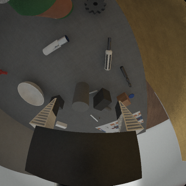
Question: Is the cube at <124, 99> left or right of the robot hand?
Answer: To bring the tool in line with the cube at <124, 99>, nudge it right.

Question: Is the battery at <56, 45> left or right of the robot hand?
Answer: To bring the tool in line with the battery at <56, 45>, nudge it left.

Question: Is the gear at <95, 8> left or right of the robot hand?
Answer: To bring the tool in line with the gear at <95, 8>, nudge it right.

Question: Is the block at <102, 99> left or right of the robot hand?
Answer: To bring the tool in line with the block at <102, 99>, nudge it right.

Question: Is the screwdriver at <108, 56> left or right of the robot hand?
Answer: To bring the tool in line with the screwdriver at <108, 56>, nudge it right.

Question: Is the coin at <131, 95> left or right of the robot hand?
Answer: To bring the tool in line with the coin at <131, 95>, nudge it right.

